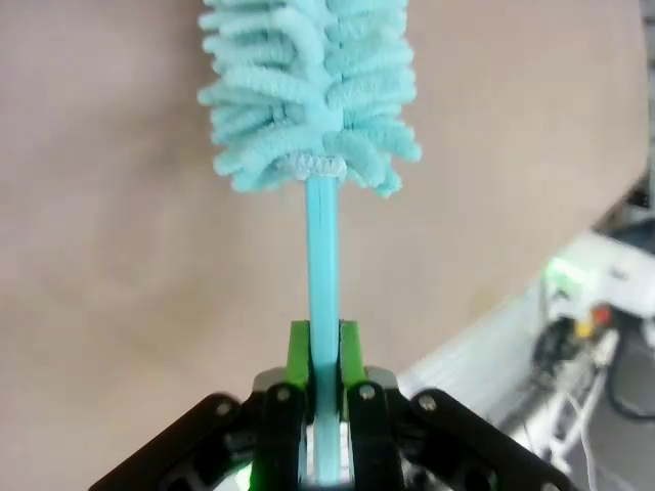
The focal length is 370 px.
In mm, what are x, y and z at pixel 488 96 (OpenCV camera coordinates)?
(138, -134, 283)

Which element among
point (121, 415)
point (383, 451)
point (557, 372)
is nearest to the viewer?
point (383, 451)

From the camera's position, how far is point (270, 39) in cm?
9.8

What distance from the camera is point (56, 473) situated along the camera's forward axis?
200 millimetres

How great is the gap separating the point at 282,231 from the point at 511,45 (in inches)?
10.64

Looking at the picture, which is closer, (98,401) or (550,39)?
(98,401)

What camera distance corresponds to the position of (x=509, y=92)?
0.293 metres

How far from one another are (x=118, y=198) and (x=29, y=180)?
0.056 m

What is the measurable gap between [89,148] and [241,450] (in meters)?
0.167

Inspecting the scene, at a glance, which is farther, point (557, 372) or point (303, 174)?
point (557, 372)

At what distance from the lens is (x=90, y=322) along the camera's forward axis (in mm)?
191

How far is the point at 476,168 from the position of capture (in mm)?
301

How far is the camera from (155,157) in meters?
0.184

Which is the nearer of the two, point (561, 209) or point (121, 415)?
point (121, 415)

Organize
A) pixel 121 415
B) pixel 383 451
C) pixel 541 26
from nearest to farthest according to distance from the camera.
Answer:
pixel 383 451
pixel 121 415
pixel 541 26

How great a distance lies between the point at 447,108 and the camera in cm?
26.6

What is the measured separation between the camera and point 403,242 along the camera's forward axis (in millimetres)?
286

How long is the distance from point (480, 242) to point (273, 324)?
8.16 inches

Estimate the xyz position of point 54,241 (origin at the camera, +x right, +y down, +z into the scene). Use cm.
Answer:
(-15.4, -0.5, 16.9)

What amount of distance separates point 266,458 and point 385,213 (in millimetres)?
212

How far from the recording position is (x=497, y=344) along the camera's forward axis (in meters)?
0.677

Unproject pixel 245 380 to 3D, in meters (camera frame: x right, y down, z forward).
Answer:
(-0.061, 0.094, 0.256)
